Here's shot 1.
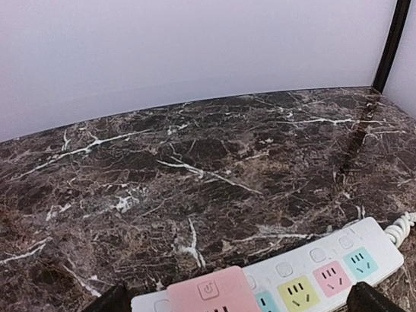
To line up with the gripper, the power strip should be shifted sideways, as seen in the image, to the left.
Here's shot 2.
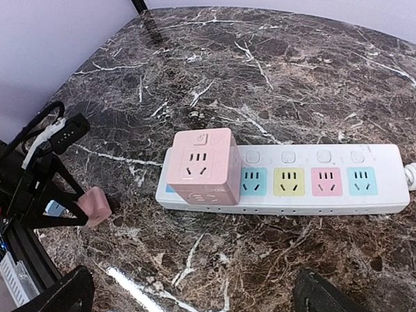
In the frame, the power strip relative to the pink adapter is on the right.
